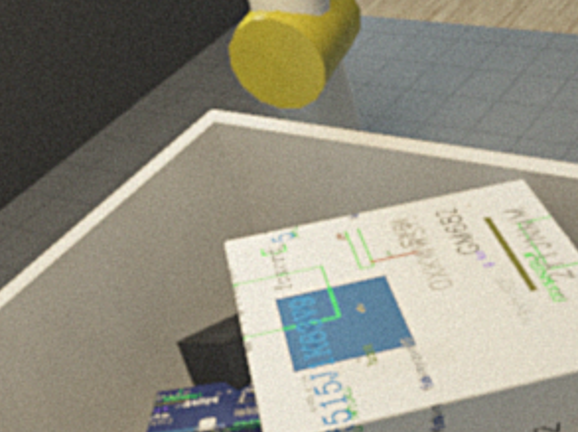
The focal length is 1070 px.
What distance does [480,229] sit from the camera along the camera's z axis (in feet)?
1.834

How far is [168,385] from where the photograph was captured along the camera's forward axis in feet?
2.472

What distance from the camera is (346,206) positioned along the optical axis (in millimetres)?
719

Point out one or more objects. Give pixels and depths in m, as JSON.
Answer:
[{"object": "box", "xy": [438, 383], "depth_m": 0.453}]

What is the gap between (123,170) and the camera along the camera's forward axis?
108.3 cm

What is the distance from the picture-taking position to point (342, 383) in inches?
18.30
